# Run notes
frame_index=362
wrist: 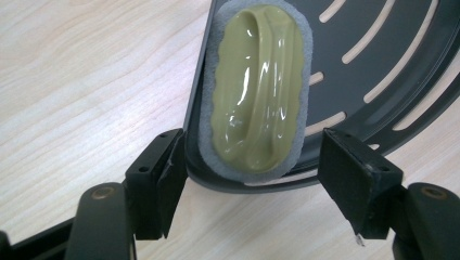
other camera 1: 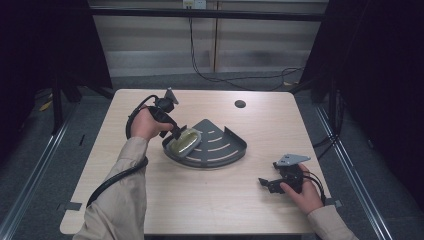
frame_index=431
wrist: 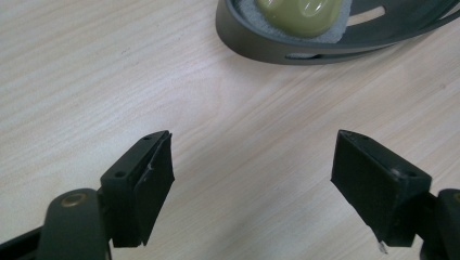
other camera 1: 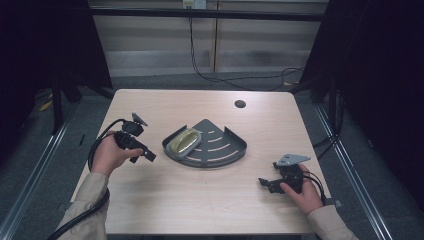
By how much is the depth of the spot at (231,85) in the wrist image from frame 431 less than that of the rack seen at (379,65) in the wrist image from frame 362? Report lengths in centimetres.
3.7

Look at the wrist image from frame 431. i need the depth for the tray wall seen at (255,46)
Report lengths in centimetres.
14.9

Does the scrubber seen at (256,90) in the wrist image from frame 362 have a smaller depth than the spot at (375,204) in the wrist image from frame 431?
No.

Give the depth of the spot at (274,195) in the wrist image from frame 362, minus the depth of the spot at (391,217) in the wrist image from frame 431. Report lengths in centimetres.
13.5

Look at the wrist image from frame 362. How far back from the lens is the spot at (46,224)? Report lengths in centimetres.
17.9

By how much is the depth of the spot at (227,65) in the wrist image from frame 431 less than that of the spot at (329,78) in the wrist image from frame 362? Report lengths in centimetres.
3.2

